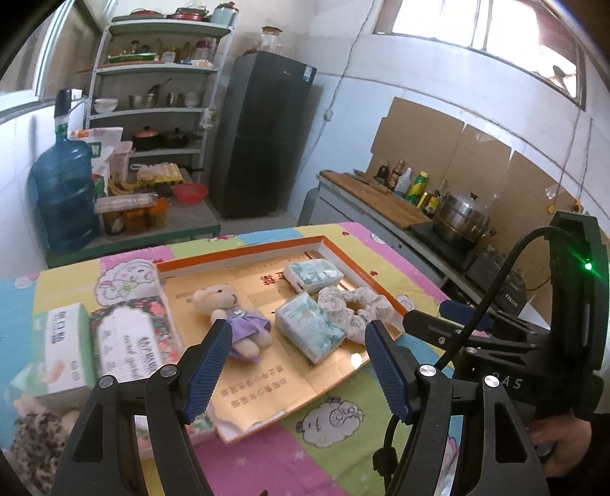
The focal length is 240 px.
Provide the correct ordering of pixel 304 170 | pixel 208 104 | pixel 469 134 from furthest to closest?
1. pixel 304 170
2. pixel 208 104
3. pixel 469 134

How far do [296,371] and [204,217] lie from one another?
90.5 cm

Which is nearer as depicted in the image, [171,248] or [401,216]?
[171,248]

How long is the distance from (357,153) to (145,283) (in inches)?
68.94

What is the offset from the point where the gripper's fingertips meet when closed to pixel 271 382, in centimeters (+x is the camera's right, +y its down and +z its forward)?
(-3.0, 9.1, 9.0)

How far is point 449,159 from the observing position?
1.12m

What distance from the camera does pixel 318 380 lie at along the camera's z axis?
23.7 centimetres

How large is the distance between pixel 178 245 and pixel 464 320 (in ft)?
1.35

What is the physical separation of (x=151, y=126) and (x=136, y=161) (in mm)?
350

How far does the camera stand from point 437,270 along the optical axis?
848mm

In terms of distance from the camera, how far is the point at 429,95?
1082mm

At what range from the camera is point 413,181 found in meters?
1.33

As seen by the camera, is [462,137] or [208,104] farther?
[208,104]

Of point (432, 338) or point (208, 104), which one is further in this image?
point (208, 104)

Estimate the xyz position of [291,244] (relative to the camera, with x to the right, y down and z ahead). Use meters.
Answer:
(-0.016, -0.028, 0.399)

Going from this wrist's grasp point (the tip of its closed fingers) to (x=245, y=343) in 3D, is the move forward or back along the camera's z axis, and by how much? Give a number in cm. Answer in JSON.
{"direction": "forward", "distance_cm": 8.6}

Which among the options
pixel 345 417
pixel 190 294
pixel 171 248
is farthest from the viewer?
pixel 171 248

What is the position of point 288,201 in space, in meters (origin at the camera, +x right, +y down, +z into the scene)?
(-0.134, -0.620, 2.403)

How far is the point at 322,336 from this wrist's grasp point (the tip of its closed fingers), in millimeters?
130

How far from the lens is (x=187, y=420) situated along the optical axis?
0.189 feet

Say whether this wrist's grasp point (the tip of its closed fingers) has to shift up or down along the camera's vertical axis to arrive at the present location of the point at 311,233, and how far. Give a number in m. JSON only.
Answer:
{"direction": "up", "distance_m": 0.094}

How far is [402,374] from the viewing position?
74mm

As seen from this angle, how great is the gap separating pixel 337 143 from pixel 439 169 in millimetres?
904

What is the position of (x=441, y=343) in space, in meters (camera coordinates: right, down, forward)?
(0.093, 0.055, 0.129)

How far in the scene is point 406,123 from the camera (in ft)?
4.15

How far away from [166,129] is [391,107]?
1.80m

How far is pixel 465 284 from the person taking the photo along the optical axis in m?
0.73
